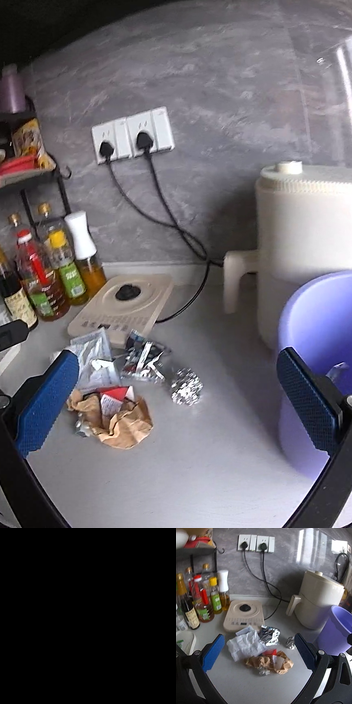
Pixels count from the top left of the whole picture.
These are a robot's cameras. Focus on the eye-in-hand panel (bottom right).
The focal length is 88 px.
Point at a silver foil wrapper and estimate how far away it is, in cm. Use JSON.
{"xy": [269, 636], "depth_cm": 29.9}
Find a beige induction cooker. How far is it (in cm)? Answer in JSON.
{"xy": [244, 615], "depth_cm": 39.2}
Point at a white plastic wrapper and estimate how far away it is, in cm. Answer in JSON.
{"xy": [246, 645], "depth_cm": 25.6}
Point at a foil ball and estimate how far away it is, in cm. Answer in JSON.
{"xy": [290, 642], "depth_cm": 28.2}
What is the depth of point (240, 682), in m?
0.183
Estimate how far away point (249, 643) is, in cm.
26.3
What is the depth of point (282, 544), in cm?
34.1
